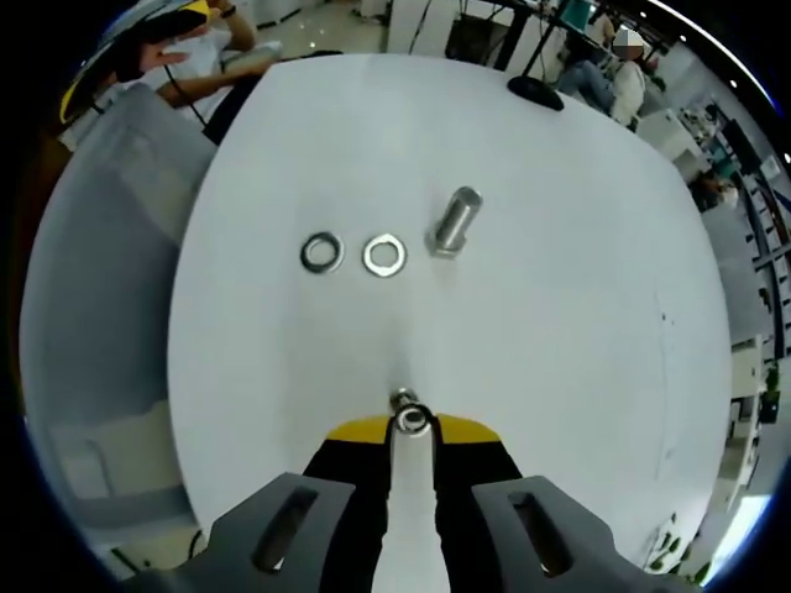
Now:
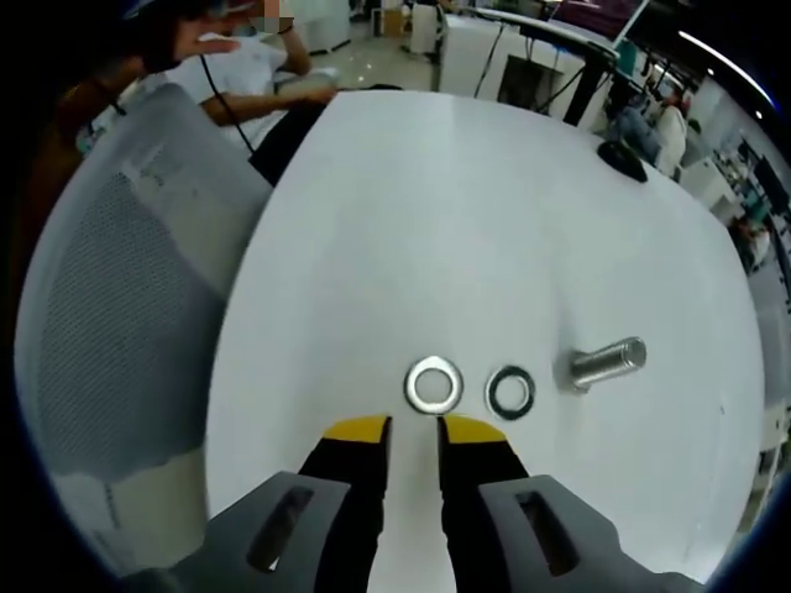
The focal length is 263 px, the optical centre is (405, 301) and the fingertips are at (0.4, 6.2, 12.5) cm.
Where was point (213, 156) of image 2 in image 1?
[174, 133]
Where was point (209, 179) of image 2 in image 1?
[172, 151]
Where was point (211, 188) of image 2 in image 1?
[174, 157]
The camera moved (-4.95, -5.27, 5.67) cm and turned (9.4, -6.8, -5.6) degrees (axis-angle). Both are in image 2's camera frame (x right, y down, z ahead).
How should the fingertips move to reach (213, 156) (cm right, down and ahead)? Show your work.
In image 1: (174, 133)
Lens distortion: too large to triangulate
Depth by eye ~ 15.4 cm
Right of the camera ~ -16.5 cm
Down from the camera ~ -12.6 cm
Offset = (right, down, depth) - fingertips = (-16.5, -12.6, 15.4) - (0.4, 6.2, 12.5) = (-16.9, -18.8, 2.9) cm
Would the fingertips close on that exact spot? no
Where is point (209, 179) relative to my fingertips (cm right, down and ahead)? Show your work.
In image 1: (172, 151)
Lens distortion: too large to triangulate
Depth by eye ~ 15.8 cm
Right of the camera ~ -16.6 cm
Down from the camera ~ -10.4 cm
Offset = (right, down, depth) - fingertips = (-16.6, -10.4, 15.8) - (0.4, 6.2, 12.5) = (-17.0, -16.6, 3.3) cm
Would the fingertips close on that exact spot? no
